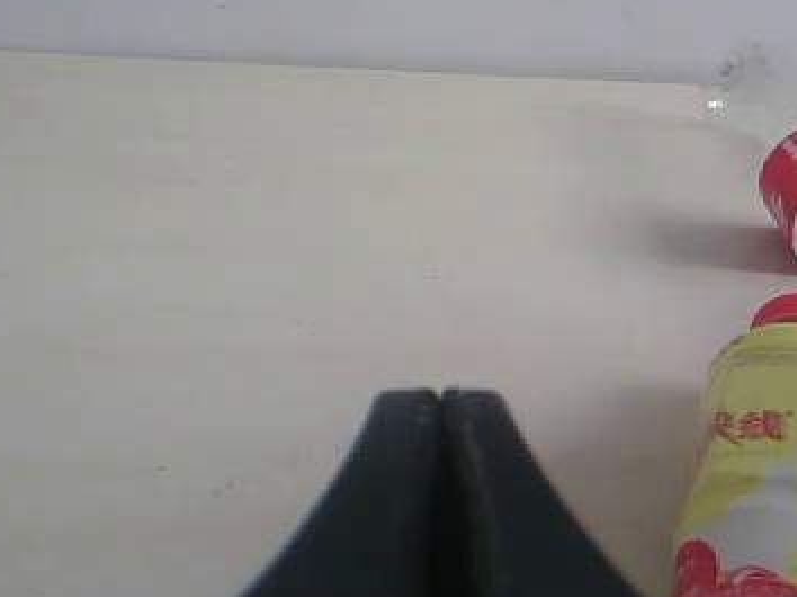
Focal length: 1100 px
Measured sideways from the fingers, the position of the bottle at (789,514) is 9.6 cm right.
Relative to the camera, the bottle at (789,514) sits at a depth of 31.1 cm.
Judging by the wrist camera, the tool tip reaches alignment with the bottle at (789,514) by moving down.
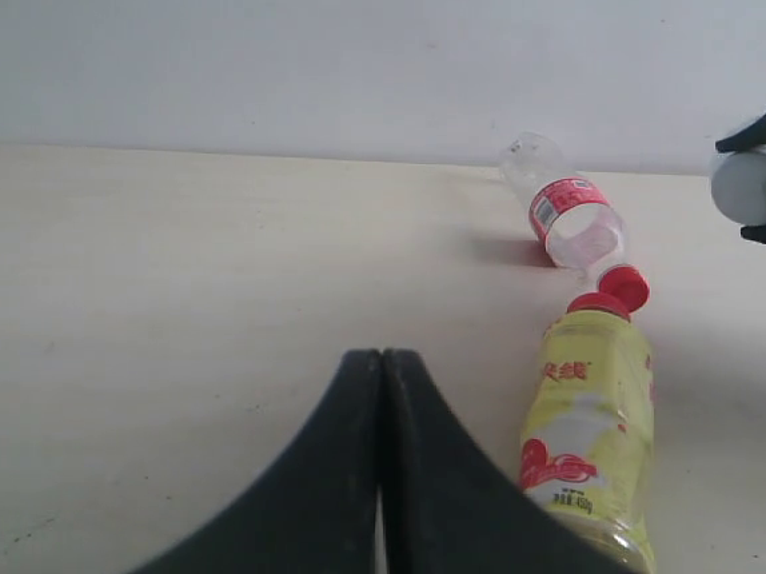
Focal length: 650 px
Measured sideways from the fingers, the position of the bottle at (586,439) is 9.3 cm right.
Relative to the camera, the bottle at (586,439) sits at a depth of 30.3 cm.
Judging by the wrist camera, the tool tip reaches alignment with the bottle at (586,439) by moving down.
